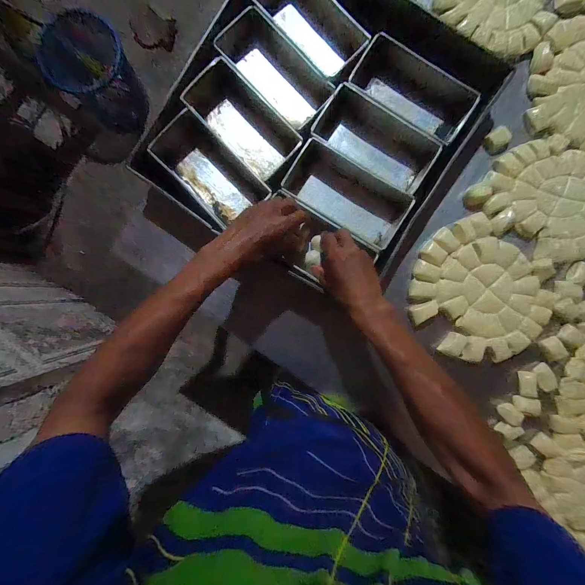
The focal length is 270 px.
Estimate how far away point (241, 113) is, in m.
0.429
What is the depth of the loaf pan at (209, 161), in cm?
46.0
